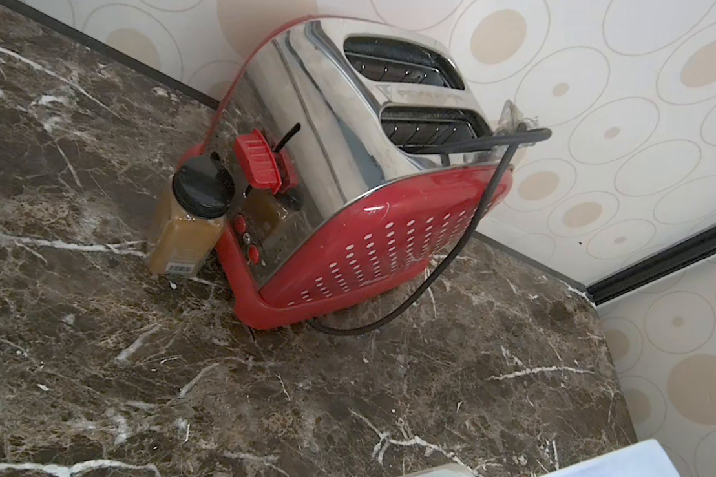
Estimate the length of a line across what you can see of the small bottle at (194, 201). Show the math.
Physical size ≈ 10.2 cm
Opposite edges: (172, 274), (208, 156)
Apparent size = √((208 − 172)² + (274 − 156)²) = 123 px
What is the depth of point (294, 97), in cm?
30.8
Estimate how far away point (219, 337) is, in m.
0.39
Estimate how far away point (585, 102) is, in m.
0.54
